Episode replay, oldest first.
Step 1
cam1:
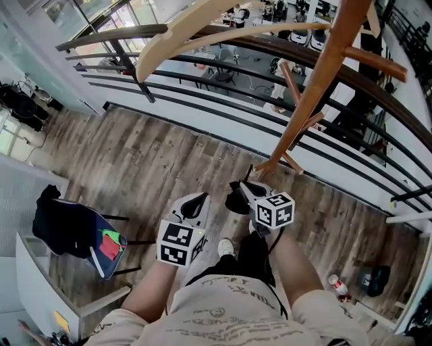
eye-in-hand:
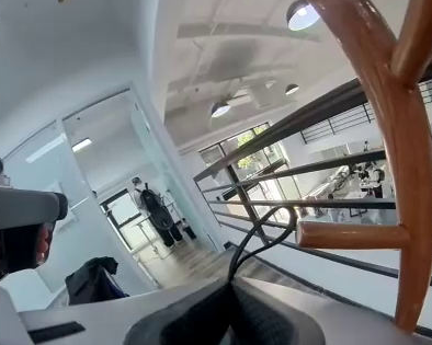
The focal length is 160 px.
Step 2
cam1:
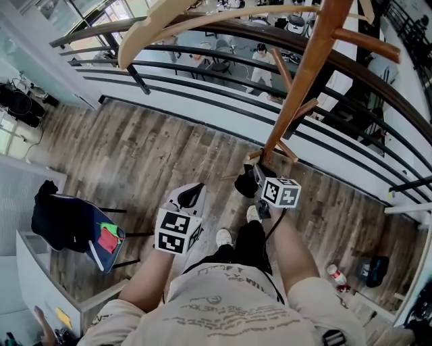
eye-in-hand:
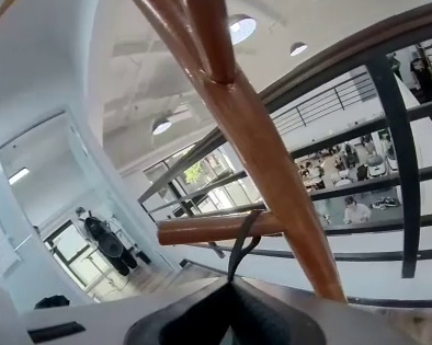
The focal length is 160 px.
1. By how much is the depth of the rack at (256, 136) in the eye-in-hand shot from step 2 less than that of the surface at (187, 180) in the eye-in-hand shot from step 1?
1.9 meters.
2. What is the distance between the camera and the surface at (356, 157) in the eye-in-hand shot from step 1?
About 0.4 meters.
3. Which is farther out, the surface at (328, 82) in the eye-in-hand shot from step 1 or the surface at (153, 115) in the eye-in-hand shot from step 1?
The surface at (328, 82) in the eye-in-hand shot from step 1.
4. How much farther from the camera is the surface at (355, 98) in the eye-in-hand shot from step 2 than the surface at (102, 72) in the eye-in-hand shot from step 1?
1.9 meters.
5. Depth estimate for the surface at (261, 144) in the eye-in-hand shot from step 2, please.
About 0.1 meters.
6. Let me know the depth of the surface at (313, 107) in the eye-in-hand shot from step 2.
About 4.7 meters.
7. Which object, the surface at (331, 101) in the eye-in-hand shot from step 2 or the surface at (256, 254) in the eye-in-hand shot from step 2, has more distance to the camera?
The surface at (331, 101) in the eye-in-hand shot from step 2.
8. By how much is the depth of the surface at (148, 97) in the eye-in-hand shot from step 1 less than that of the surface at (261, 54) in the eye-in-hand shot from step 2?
2.9 meters.
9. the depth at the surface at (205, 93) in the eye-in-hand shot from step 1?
About 4.8 meters.
